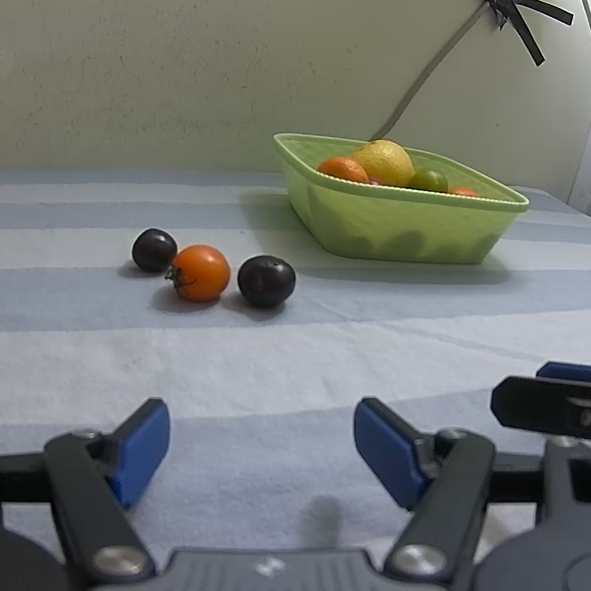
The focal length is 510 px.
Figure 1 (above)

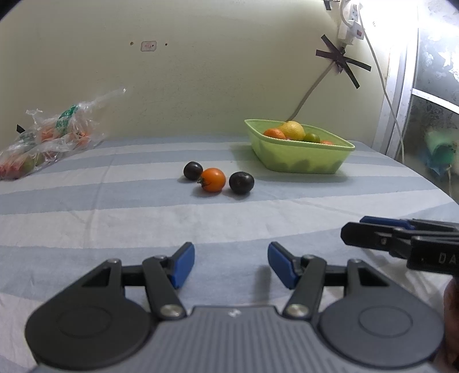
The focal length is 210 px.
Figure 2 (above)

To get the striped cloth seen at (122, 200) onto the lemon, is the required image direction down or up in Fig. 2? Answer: up
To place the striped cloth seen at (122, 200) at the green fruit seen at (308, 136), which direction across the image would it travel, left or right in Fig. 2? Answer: right
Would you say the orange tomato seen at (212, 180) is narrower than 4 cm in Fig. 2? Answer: yes
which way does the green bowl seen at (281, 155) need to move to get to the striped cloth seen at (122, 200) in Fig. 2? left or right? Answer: left
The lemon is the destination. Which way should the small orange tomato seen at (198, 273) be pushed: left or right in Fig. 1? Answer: right
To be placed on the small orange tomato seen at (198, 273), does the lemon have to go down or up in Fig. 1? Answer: down
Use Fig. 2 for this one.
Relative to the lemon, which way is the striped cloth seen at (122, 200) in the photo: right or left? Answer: left
